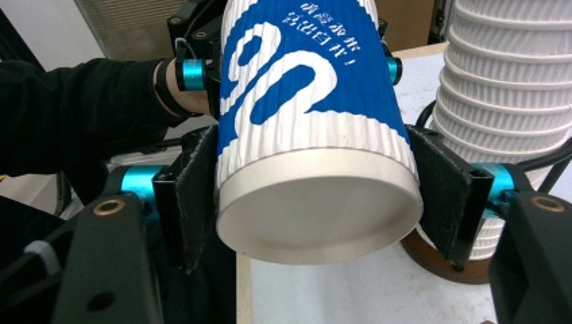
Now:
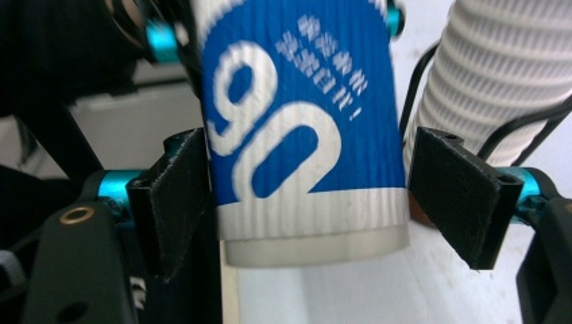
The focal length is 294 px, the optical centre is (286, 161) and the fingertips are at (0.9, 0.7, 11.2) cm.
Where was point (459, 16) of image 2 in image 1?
[447, 79]
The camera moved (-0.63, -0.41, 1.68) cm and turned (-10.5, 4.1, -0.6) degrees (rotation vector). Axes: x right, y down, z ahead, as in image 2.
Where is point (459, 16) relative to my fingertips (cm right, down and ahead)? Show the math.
In image 1: (447, 79)
Lens distortion: small
Without the rotation = (447, 79) rotated by (10.5, -4.1, 0.6) degrees = (432, 23)
Parallax in x = 432 - 459 = -27 px
Pixels from centre = 432 - 286 = 146 px
Depth = (focal length * move right - pixels from centre * move ahead) / parallax = (294 * (-0.63) - 146 * 1.68) / (-27) = (-185.22 - 245.28) / (-27) = -430.5 / (-27) = 15.9 cm
Right of the camera ~ 9.5 cm
Down from the camera ~ -7.9 cm
From the fingertips = (right, down, depth) - fingertips = (9.5, -7.9, 15.9) - (0.9, 0.7, 11.2) = (8.6, -8.6, 4.7) cm
Between the fingers? no
